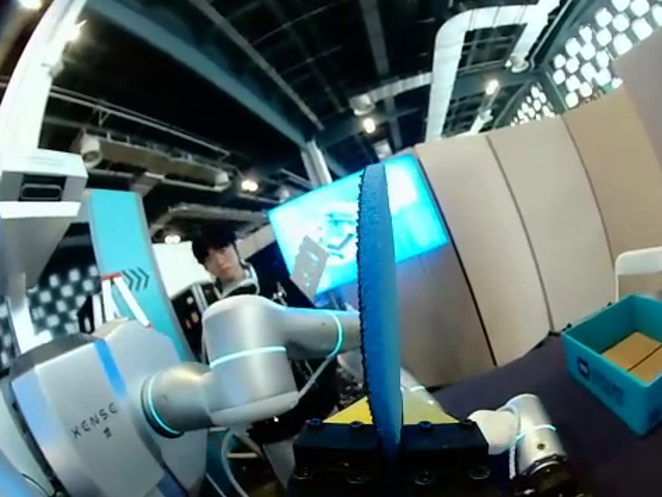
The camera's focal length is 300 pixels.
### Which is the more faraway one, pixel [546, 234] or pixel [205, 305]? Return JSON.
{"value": "pixel [205, 305]"}

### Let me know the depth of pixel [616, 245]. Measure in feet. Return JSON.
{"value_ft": 5.2}

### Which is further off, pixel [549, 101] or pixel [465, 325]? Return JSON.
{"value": "pixel [549, 101]"}

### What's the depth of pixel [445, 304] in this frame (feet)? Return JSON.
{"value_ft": 6.1}

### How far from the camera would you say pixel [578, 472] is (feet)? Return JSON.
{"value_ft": 0.9}

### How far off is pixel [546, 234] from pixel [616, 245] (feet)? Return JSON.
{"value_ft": 2.4}

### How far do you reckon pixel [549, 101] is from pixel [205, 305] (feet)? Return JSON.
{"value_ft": 22.5}

